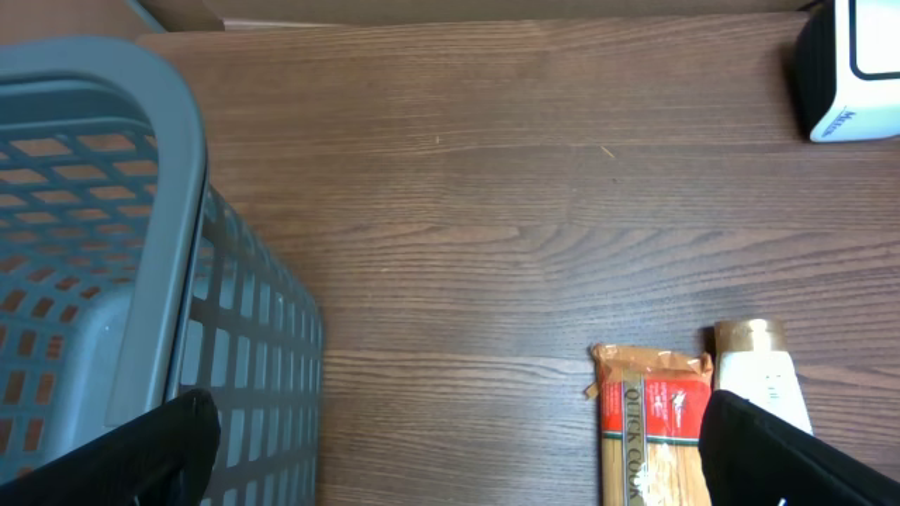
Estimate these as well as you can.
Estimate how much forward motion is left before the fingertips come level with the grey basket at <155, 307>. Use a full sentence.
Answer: Along the tool axis, the grey basket at <155, 307> sits beyond the tool tip by 2.2in.
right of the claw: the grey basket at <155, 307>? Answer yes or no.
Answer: no
